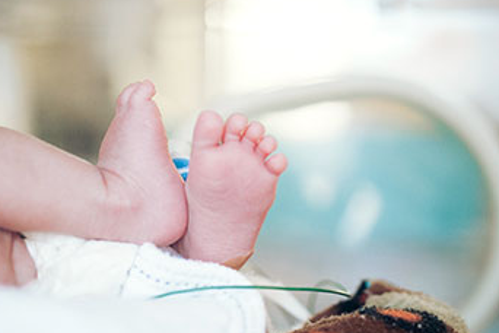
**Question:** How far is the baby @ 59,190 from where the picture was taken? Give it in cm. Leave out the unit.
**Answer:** 42.1

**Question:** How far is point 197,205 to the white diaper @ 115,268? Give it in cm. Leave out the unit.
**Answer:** 5.2

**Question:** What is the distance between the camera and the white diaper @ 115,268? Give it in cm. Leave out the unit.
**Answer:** 43.7

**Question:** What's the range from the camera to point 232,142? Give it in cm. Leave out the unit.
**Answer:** 45.7

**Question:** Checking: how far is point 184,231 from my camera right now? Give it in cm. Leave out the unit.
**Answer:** 47.4

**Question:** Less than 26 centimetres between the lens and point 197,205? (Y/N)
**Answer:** N

